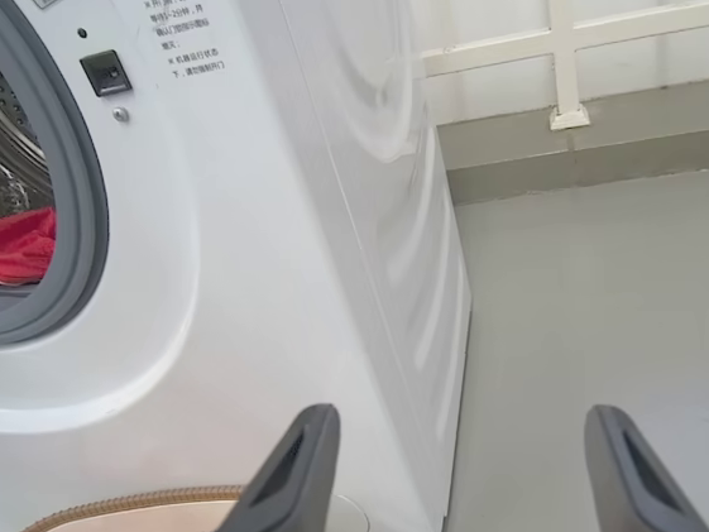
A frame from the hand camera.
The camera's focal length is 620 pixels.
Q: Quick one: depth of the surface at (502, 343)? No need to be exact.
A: Looks like 77 centimeters.
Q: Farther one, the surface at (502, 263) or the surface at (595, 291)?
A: That would be the surface at (502, 263).
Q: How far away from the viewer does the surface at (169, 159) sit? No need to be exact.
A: 38 centimeters.
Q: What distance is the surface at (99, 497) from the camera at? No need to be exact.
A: Depth: 57 centimeters.
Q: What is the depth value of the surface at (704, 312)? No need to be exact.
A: It's 70 centimeters away.
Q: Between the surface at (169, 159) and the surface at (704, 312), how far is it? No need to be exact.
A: Roughly 62 centimeters.
